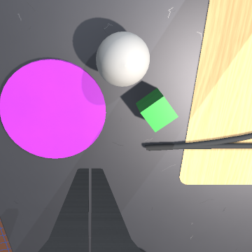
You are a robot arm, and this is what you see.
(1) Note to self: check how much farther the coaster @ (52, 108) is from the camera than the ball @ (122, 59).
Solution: It's 48 millimeters farther away.
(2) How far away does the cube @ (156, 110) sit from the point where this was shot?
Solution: Maybe 249 millimeters.
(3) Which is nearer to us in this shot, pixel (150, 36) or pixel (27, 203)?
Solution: The closer one is pixel (150, 36).
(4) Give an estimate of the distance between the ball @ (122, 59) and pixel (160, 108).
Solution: 61 millimeters or so.
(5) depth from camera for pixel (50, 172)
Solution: It's roughly 289 millimeters from the lens.
